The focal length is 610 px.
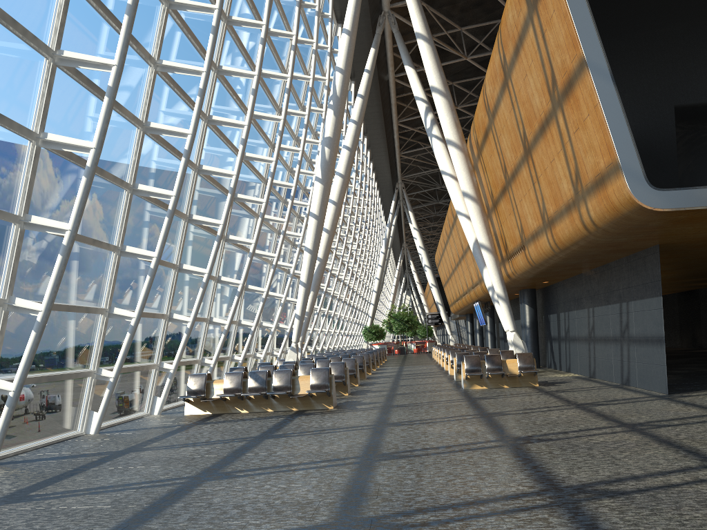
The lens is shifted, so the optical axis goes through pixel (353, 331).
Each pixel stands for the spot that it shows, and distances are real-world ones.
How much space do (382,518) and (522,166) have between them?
1126 cm

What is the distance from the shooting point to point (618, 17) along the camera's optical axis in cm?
1354

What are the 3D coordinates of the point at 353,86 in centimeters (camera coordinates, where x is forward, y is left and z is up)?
(2946, 2, 1184)

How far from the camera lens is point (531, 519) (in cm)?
457

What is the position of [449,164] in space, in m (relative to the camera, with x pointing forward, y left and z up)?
(22.50, -3.53, 6.16)

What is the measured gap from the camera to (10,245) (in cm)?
806

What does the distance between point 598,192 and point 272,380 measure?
24.3 feet

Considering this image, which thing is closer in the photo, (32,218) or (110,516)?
(110,516)

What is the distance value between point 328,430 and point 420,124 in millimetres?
39094

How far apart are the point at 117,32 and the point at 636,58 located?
11698mm

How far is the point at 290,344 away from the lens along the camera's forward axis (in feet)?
92.3

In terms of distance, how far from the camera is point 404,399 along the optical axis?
13.9m

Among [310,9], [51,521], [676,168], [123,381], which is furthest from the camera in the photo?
[310,9]

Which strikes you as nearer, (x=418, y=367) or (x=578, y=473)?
(x=578, y=473)

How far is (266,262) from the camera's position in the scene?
21139 mm

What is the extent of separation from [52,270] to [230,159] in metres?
7.54

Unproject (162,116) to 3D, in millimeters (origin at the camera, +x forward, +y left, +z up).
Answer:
(11529, 3616, 4070)

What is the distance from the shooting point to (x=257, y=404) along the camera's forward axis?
42.9 ft

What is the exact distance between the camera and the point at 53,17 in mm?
8015

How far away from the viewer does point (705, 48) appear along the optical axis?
14.3 m

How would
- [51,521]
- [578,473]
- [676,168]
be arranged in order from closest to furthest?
1. [51,521]
2. [578,473]
3. [676,168]

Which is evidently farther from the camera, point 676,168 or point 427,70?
point 427,70

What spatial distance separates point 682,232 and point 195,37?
9.93 metres
